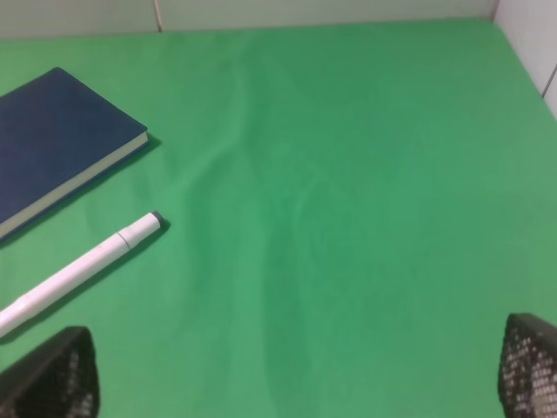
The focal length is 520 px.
Counting pixel columns from the left edge, does the navy notebook come before the middle column?
yes
If this photo were printed as a transparency, would the navy notebook appear on the left or right when viewed face-up?
left
